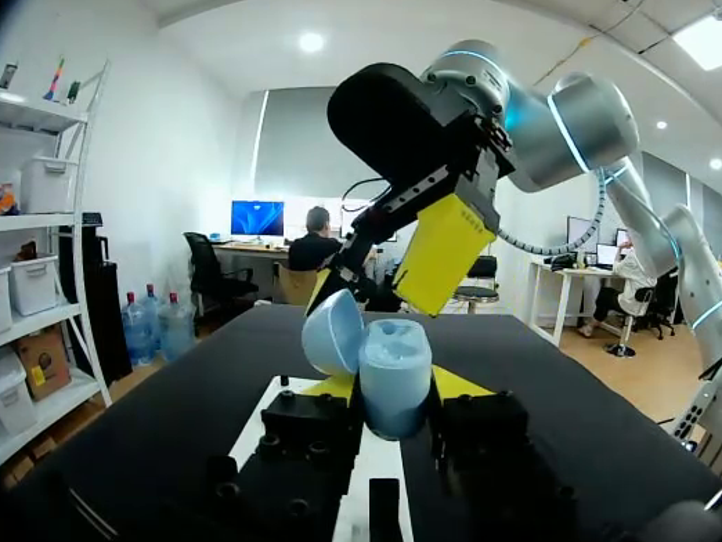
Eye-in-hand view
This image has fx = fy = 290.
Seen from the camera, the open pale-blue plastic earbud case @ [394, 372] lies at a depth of 0.09 m.
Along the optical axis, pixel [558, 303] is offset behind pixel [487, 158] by 2.32 m.
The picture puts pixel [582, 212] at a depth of 2.38 m.
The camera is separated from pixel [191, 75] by 1.89 m.
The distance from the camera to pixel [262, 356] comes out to 0.45 m.
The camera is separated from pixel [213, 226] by 2.81 m.
